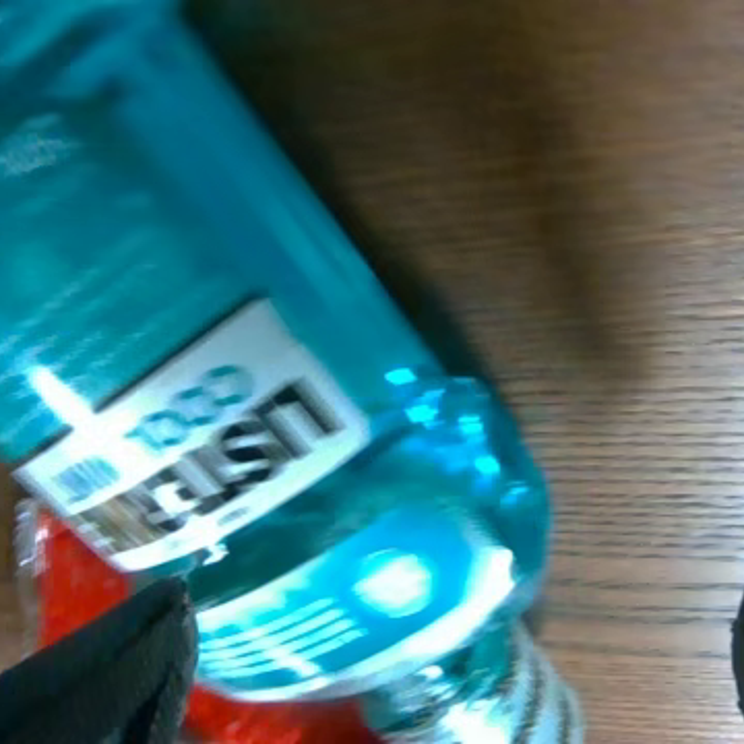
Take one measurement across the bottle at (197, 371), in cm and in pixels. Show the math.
True size ≈ 6.0 cm
Edges: (58, 512), (337, 230)
Apparent size = √((337 - 58)² + (512 - 230)²) = 397 px
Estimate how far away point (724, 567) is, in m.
0.130
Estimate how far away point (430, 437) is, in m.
0.101
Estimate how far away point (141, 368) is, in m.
0.090
